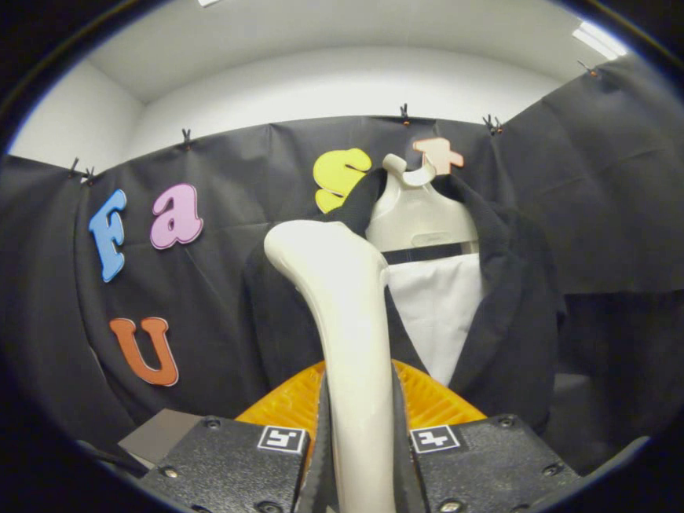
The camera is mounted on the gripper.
(1) Pick the nearer of the spot at pixel (227, 345) and the black jacket near (514, 313).
Solution: black jacket near (514, 313)
(2) In this picture, how far from the camera is the spot at pixel (423, 195)? Use centimetres. Number only.
Solution: 26.0
(3) What's the depth to the spot at pixel (548, 326)? Use centimetres. Number only.
Solution: 21.2
(4) Any idea how far the white panel near (440, 305) is from the black jacket near (514, 313)? Use centimetres. Number only.
Solution: 8.4
(5) Estimate the real-world distance between the spot at pixel (548, 326) and the spot at pixel (265, 211). Use centimetres. Number only.
Solution: 71.3
(6) Can you estimate how far the spot at pixel (227, 345) is from the garment steamer near (346, 320)? Use centimetres. Number only.
Solution: 67.9
